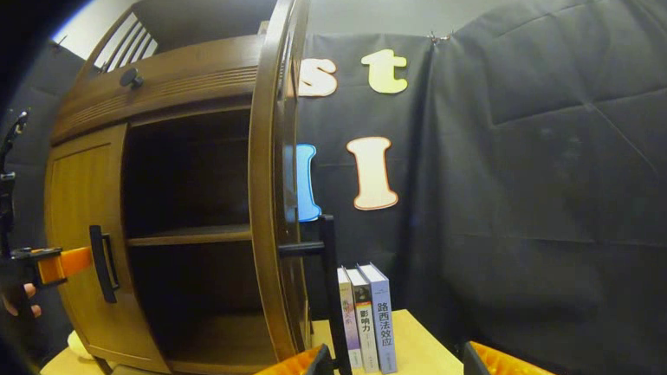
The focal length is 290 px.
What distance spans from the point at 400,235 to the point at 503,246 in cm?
55.5

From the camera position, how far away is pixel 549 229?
535mm

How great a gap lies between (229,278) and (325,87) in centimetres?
103.5

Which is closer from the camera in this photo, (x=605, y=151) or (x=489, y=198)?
(x=605, y=151)

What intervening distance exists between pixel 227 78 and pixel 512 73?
816mm

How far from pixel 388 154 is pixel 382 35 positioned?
83.4cm

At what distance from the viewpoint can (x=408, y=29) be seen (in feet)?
4.554

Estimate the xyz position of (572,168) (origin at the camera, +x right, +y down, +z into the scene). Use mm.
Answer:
(561, -78, 489)

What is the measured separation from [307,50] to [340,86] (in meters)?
0.335

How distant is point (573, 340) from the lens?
37.6 cm

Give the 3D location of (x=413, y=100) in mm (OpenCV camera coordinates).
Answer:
(369, -495, 1276)

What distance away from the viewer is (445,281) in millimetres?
904

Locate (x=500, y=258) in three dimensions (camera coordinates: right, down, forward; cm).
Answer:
(47.9, 22.8, 67.6)

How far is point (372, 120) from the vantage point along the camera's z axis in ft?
4.158

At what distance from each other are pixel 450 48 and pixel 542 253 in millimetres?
1131

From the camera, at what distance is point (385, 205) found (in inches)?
47.66

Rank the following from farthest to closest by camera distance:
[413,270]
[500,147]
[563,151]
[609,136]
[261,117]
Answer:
[413,270] > [500,147] > [563,151] > [609,136] > [261,117]

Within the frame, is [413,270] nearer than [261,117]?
No

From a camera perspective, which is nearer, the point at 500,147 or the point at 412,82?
the point at 500,147

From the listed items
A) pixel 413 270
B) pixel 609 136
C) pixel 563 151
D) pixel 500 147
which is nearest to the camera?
pixel 609 136

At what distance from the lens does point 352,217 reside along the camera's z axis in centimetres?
120.9

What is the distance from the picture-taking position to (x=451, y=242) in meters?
0.900

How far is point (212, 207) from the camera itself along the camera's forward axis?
0.670 metres
